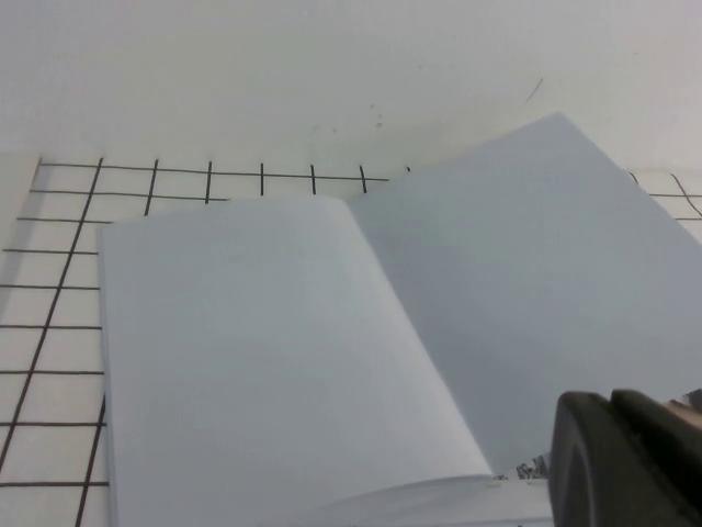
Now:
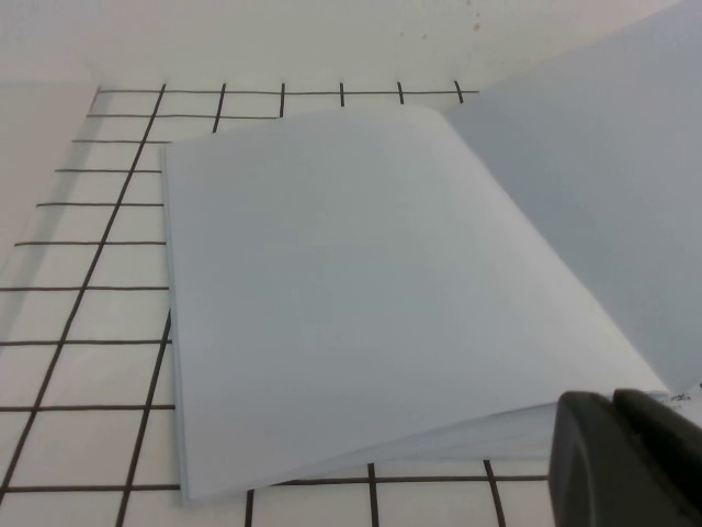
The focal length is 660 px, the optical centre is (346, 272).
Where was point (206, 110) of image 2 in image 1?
[140, 188]
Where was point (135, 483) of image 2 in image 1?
out of view
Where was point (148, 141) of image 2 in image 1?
[86, 220]
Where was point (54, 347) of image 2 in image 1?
[7, 428]
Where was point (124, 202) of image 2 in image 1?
[65, 285]
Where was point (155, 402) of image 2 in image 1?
[92, 479]
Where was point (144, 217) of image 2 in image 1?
[83, 301]
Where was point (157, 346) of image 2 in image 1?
[94, 428]
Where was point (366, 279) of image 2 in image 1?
[271, 366]
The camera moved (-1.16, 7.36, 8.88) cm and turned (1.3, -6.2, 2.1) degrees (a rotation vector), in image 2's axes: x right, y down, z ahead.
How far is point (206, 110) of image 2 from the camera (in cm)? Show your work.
Same point in image 1: (140, 188)
Lens distortion: small
Corrected for the turn = (140, 188) rotated by (-1.3, 6.2, -2.1) degrees = (214, 211)
Shift in y = 211 - 110 = 101 px
Pixels from centre = 211 - 272 = -61 px
Depth = (focal length · move down - pixels from centre · move ahead) / shift = (660 · 7.36 - (-61) · 8.88) / 101 = (4857.6 - (-541.68)) / 101 = 5399.28 / 101 = 53.5 cm
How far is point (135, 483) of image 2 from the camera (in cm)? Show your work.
Same point in image 1: out of view, so can't triangulate
Estimated depth ≈ 27.6 cm
